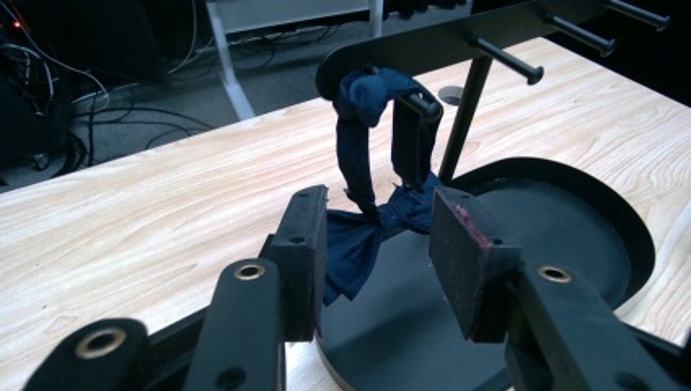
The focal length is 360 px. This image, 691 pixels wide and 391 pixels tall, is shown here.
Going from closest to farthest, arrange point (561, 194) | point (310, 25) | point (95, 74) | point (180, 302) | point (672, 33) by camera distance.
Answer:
point (180, 302)
point (561, 194)
point (672, 33)
point (95, 74)
point (310, 25)

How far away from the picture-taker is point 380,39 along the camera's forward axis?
0.483 feet

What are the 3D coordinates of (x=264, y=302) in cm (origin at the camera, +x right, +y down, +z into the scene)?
(-1.4, 1.8, 6.1)

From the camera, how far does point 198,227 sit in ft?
1.078

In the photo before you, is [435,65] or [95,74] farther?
[95,74]

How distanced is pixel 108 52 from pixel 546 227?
5.575ft

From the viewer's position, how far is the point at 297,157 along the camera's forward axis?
0.394 metres

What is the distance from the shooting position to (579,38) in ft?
0.643

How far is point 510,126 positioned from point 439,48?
0.309 meters

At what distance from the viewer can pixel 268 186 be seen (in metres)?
0.364

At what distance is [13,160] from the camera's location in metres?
1.249

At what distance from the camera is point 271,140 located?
1.351 feet

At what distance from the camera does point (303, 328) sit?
0.258 ft

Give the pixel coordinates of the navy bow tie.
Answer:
[367, 237]

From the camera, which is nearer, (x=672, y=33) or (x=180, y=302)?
(x=180, y=302)

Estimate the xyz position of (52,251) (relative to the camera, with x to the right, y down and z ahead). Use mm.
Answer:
(-258, 49, 309)

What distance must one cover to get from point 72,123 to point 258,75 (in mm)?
803

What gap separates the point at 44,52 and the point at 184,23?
1.869 ft
